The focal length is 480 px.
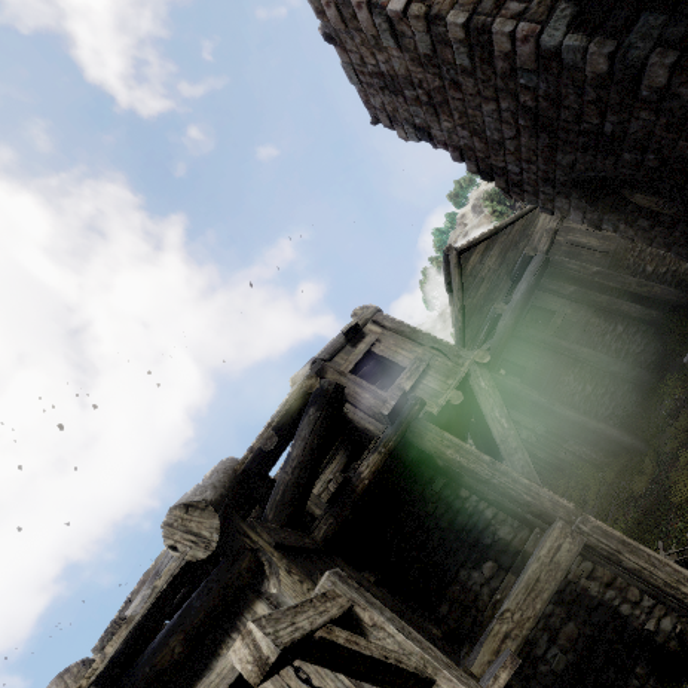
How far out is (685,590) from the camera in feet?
18.2

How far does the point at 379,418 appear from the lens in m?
7.60

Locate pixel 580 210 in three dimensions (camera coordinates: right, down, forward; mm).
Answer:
(5896, -3270, 12511)

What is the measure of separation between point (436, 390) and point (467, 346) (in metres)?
9.26

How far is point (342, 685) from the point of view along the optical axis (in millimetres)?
3943

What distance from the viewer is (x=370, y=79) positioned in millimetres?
12100

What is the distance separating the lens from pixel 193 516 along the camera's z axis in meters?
4.26

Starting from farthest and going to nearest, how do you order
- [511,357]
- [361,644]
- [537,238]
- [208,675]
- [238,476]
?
[537,238] → [511,357] → [238,476] → [208,675] → [361,644]

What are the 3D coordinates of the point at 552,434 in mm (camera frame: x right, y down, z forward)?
(7794, 3493, 17930)

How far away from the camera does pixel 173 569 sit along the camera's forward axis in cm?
409

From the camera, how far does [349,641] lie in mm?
2507

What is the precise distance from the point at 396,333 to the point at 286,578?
6.97m

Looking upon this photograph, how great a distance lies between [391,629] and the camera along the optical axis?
2918mm

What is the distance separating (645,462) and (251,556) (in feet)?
40.9

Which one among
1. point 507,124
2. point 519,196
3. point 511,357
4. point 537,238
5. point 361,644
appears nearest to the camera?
point 361,644

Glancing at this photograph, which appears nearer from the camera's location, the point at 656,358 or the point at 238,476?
the point at 238,476

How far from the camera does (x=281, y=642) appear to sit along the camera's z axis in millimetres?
2000

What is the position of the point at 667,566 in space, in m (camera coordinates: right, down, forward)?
(3.95, 2.74, 5.72)

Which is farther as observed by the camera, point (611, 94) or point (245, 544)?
point (611, 94)

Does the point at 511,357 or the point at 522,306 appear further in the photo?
the point at 511,357

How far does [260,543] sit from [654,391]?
15.5m

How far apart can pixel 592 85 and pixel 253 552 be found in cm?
901

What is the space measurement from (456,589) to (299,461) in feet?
12.2
